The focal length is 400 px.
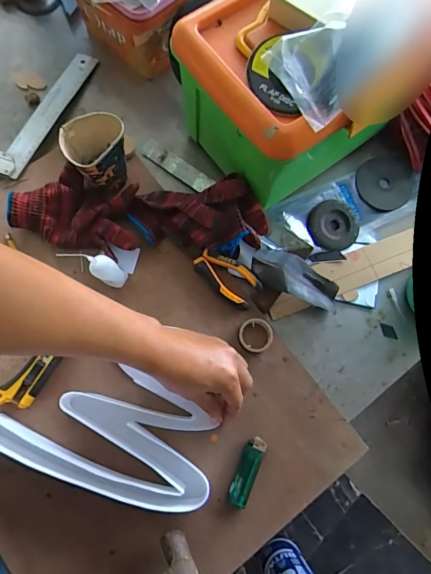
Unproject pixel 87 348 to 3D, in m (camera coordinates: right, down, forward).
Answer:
(-0.117, 0.056, 0.361)

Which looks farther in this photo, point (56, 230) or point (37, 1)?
point (37, 1)

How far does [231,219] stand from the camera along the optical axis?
521 mm

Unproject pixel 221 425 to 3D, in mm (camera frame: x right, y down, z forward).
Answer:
(7, 174, 499)

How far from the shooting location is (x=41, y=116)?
606 millimetres

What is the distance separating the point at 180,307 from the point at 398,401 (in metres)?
1.022

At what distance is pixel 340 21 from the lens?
0.410 metres

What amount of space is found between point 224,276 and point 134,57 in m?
0.384

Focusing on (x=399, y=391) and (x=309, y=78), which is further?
(x=399, y=391)

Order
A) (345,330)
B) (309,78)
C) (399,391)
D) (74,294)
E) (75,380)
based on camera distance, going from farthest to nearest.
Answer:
(399,391) → (345,330) → (75,380) → (309,78) → (74,294)

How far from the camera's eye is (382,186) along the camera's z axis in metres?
0.608

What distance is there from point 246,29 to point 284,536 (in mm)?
725

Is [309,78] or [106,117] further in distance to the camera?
[106,117]

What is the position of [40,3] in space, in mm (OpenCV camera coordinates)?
(-294, -479, 667)

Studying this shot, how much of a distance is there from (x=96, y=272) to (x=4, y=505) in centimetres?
29.9

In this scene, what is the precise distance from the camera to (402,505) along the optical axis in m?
1.139

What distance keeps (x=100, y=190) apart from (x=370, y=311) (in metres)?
0.423

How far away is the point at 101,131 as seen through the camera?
50.9cm

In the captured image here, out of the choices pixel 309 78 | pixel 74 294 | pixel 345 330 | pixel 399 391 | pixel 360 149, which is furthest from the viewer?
pixel 399 391

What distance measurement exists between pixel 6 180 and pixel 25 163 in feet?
0.118

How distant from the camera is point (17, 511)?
0.473 meters

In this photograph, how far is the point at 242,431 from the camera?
0.499 m

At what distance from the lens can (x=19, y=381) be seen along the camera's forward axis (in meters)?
0.487
